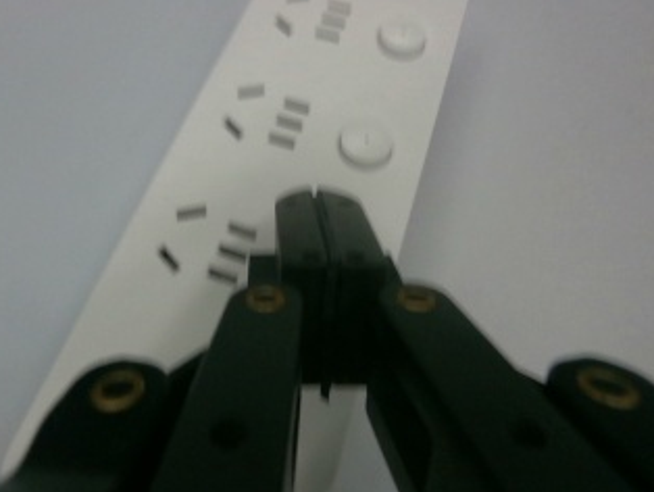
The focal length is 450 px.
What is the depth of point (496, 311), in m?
0.139
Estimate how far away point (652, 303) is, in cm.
13.9
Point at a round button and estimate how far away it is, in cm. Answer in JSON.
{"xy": [400, 34], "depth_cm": 14.2}
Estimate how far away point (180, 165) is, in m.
0.126
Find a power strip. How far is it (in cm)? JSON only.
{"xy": [311, 115], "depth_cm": 13.2}
